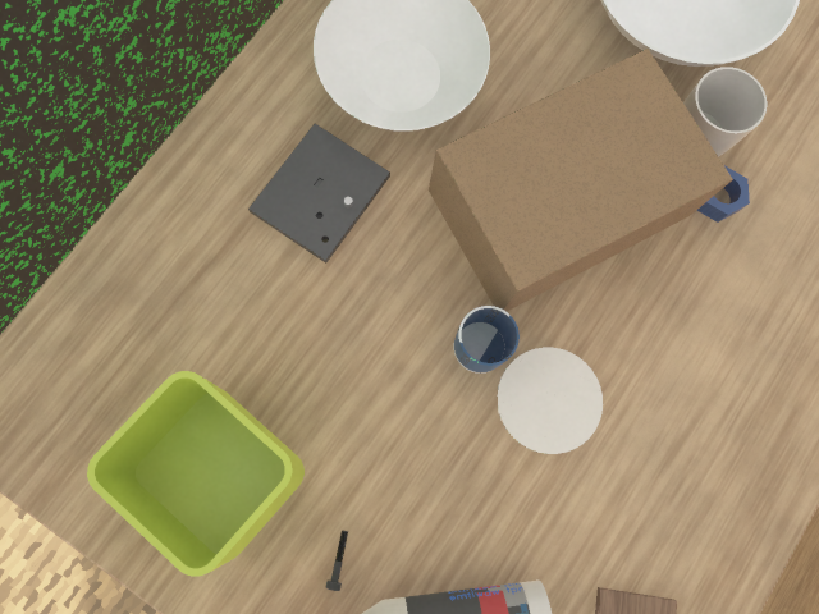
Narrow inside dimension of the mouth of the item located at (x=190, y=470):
9cm
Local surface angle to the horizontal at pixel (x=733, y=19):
36 deg
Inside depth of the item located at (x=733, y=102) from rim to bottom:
7cm
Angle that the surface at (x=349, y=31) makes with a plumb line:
45 deg
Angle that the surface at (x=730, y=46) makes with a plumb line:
44 deg
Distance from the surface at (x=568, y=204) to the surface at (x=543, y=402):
16cm
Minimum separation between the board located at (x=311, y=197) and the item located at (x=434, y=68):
3cm
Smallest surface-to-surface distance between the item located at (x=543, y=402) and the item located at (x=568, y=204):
4cm
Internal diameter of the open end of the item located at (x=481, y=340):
4cm
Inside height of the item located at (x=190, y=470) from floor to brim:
9cm
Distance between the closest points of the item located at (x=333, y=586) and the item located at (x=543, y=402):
15cm
